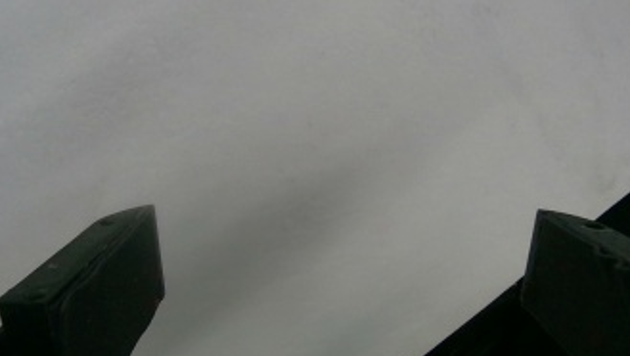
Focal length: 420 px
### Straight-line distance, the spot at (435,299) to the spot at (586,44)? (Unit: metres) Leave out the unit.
0.11

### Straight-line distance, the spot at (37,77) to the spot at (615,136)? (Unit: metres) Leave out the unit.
0.21

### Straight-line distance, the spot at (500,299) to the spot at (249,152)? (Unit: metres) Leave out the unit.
0.12

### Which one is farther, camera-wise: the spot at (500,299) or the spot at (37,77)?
spot at (500,299)

